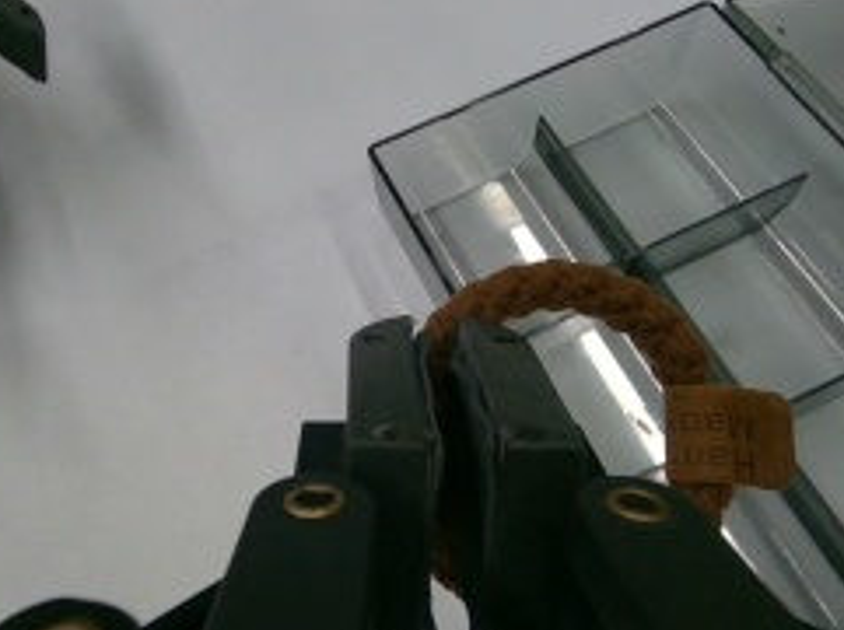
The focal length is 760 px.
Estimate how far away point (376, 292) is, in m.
0.267
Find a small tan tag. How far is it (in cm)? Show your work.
Position in the image: (730, 435)
Endpoints: (667, 437), (793, 437)
Apparent span = 793 − 667 = 126 px
Real span ≈ 1.4 cm
Distance from the camera = focal length × real span / apparent span = 760 × 1.4 / 126 = 8.4 cm
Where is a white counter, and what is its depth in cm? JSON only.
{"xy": [138, 337], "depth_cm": 27.2}
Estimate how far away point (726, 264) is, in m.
0.251
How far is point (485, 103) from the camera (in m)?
0.239
